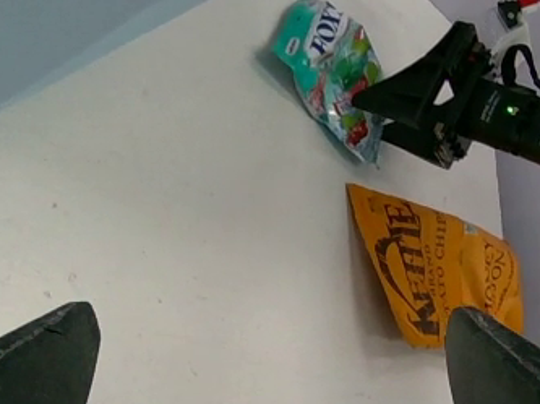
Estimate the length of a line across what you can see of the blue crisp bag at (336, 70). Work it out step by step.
Physical size ≈ 15.9 cm
Opposite edges: (297, 2), (378, 145)
Apparent size = √((378 − 297)² + (145 − 2)²) = 164 px
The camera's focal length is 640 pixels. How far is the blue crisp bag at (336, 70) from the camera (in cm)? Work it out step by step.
Depth = focal length × physical size ÷ apparent size = 640 × 15.9 ÷ 164 = 62.0 cm
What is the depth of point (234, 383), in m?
0.472
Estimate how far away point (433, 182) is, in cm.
77.2
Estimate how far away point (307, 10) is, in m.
0.595
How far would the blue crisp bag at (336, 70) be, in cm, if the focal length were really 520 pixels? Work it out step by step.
Depth = focal length × physical size ÷ apparent size = 520 × 15.9 ÷ 164 = 50.4 cm
